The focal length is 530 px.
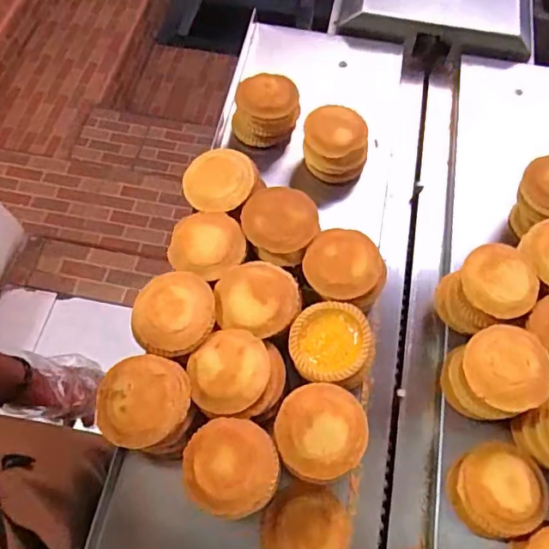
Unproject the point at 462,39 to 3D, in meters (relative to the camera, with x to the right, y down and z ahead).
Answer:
(0.259, -0.323, 0.713)

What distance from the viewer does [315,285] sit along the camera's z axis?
49.2 centimetres

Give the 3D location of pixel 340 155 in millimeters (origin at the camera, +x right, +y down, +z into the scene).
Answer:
(73, -130, 577)

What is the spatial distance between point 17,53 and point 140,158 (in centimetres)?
63.0

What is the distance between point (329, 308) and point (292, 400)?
91 mm

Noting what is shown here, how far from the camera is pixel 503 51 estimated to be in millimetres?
707

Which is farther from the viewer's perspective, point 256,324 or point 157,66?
point 157,66

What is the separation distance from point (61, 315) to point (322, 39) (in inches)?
41.49

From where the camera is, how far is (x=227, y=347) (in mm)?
452

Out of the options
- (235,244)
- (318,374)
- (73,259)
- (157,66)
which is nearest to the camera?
(318,374)

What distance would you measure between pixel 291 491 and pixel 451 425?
0.197 metres

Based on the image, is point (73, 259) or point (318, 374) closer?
point (318, 374)

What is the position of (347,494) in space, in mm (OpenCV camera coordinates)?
(68, 203, 493)

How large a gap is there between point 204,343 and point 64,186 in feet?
4.912

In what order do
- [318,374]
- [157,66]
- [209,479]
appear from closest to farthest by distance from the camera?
1. [209,479]
2. [318,374]
3. [157,66]

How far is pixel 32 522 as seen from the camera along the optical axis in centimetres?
40.9

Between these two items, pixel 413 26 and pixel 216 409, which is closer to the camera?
pixel 216 409

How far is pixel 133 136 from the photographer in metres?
2.068

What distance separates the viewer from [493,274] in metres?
0.469

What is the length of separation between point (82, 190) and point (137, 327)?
4.771 feet

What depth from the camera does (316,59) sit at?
2.397 feet

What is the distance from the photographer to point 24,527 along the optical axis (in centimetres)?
40.2

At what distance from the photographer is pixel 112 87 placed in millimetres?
2280
